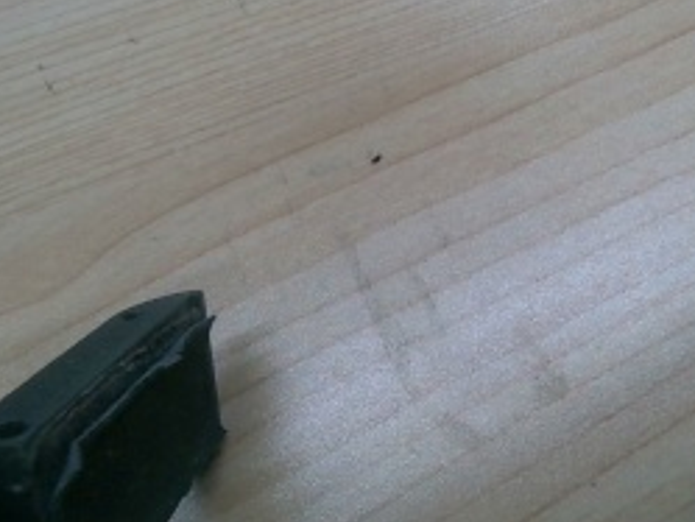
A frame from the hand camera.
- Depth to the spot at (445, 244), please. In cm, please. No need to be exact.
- Approximately 11 cm.
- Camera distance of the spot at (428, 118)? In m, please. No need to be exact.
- Approximately 0.12 m.
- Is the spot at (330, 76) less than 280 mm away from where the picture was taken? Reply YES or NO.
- YES.
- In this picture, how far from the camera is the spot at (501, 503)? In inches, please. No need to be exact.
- Approximately 4 in.
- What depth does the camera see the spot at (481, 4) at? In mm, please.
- Approximately 128 mm.
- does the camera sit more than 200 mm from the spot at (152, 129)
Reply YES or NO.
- NO.
